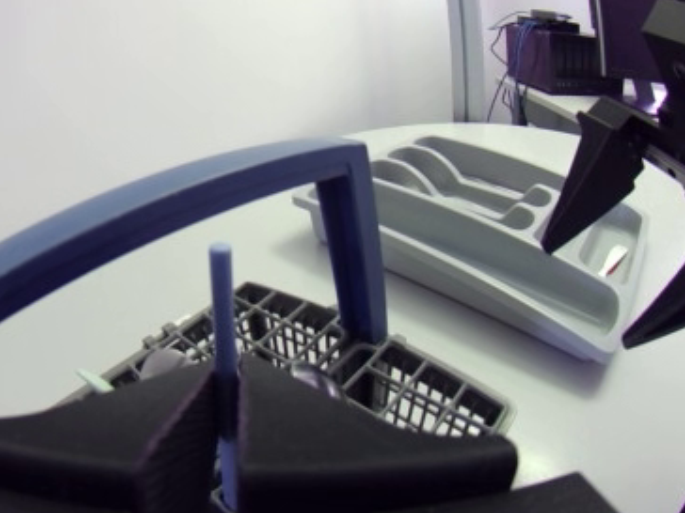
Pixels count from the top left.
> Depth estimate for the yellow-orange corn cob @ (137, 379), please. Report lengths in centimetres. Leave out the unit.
Can't see any yellow-orange corn cob.
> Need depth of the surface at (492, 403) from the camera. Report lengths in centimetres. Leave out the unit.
14.7
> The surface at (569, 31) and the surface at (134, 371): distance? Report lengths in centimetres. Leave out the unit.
144.3
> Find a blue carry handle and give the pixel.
(42, 256)
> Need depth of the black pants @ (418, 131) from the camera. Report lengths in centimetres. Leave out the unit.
Not visible.
